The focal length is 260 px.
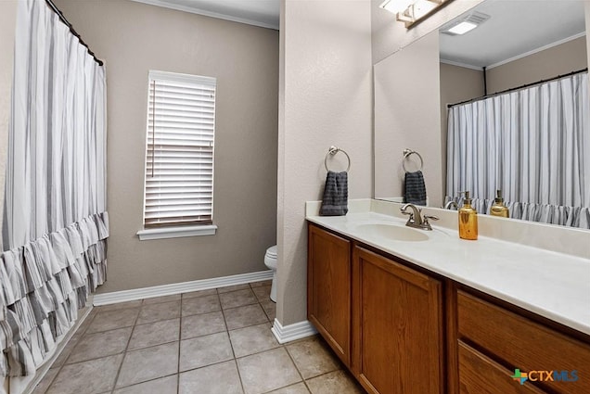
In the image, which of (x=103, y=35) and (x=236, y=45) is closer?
(x=103, y=35)

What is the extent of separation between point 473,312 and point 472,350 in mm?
111

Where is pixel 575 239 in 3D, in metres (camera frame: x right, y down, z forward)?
(1.04, 0.16, 0.96)

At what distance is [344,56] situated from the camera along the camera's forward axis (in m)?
1.94

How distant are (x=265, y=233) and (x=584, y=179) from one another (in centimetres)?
236

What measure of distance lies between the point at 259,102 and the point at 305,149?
1.23 m

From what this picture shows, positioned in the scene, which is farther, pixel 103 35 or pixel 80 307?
pixel 103 35

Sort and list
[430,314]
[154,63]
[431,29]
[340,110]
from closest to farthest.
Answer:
[430,314] < [431,29] < [340,110] < [154,63]

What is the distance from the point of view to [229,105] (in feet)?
8.61

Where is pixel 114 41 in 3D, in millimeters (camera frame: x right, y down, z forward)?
(-1570, -1357, 2249)

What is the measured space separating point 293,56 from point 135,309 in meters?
2.37

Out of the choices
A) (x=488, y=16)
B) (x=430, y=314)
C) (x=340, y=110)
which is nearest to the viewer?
(x=430, y=314)

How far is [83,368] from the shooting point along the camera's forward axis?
1.50 meters

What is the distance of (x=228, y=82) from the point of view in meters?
2.62

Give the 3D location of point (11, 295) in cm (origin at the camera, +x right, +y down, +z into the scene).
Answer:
(-118, 41, 107)

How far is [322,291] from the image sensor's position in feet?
5.32

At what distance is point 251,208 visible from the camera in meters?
2.75

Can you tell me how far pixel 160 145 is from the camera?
2403mm

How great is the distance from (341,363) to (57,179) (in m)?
1.98

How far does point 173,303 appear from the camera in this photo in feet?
7.49

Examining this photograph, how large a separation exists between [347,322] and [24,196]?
5.44 feet

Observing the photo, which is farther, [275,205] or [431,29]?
[275,205]

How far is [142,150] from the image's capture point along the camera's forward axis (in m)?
2.34
